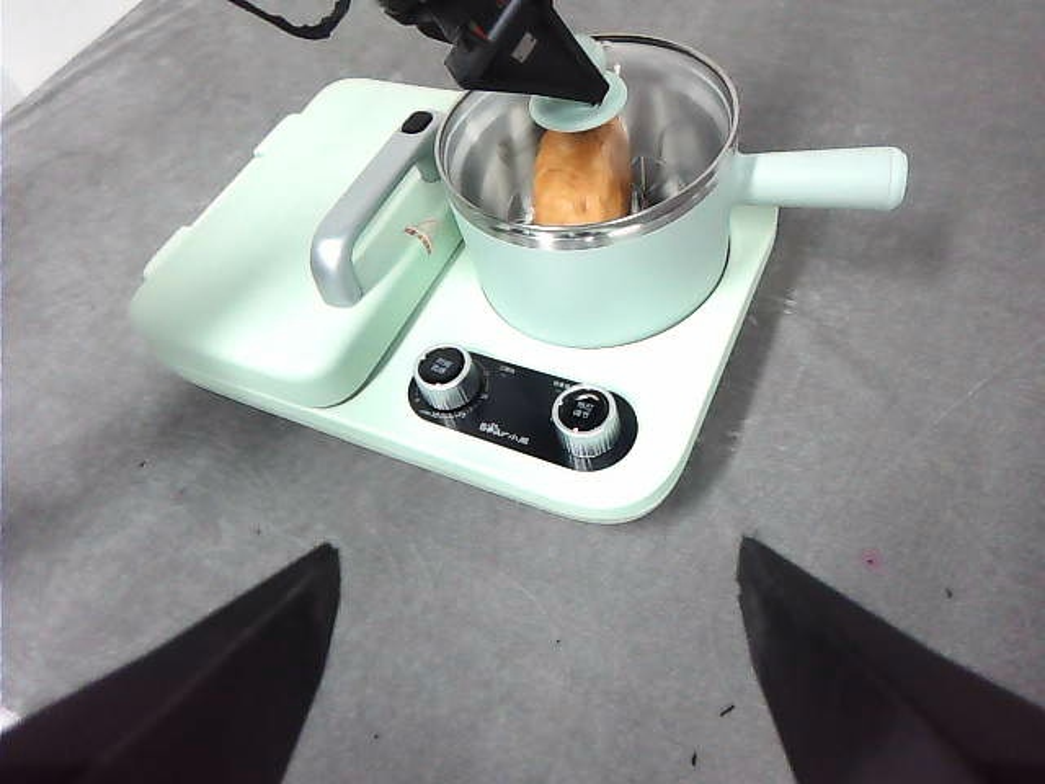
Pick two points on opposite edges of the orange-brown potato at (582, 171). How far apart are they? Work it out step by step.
Physical span ≈ 5.1 cm
Opposite edges: (534, 175), (629, 169)
Apparent span = √((629 − 534)² + (175 − 169)²) = 95 px
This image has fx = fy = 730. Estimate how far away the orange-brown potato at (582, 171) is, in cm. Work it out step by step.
Distance from the camera = focal length × physical span / apparent span = 730 × 5.1 / 95 = 39.2 cm
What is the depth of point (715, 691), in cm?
35.4
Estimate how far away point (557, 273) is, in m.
0.365
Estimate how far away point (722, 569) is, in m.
0.387
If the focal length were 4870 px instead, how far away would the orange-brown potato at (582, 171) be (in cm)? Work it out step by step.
Distance from the camera = focal length × physical span / apparent span = 4870 × 5.1 / 95 = 261.4 cm
